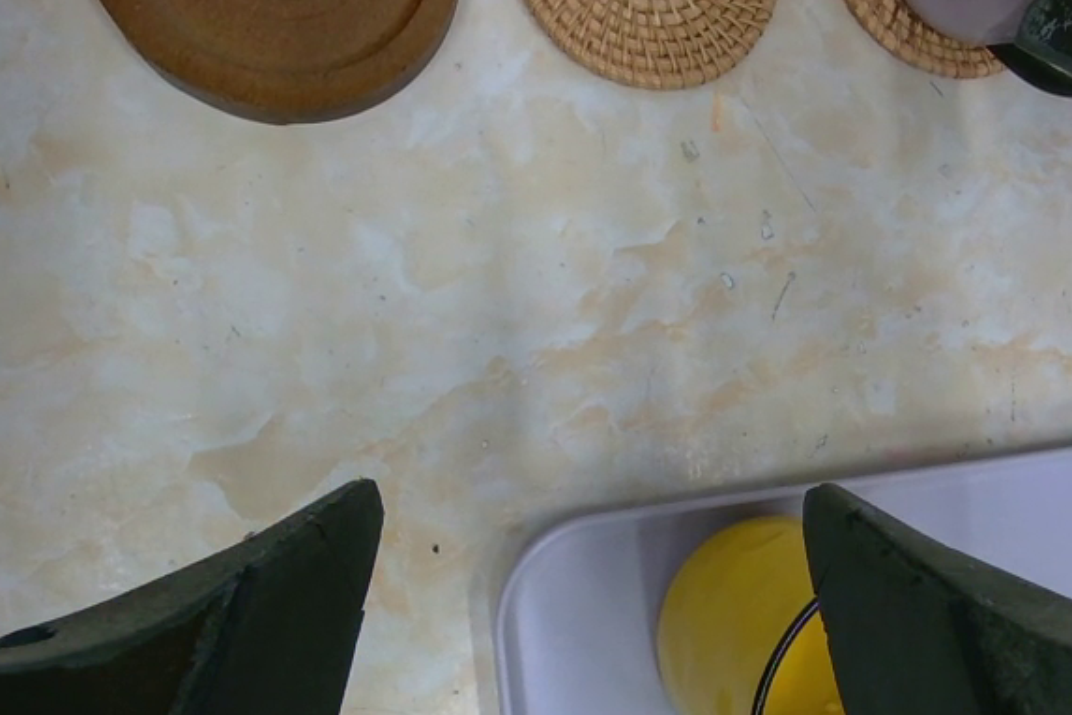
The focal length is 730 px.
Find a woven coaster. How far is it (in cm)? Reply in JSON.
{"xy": [646, 23], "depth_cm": 24.5}
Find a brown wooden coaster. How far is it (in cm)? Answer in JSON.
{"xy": [281, 42], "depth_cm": 21.7}
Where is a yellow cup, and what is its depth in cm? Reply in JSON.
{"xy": [741, 642], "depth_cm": 18.5}
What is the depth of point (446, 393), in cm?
23.6
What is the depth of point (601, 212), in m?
0.248
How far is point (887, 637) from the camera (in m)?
0.108
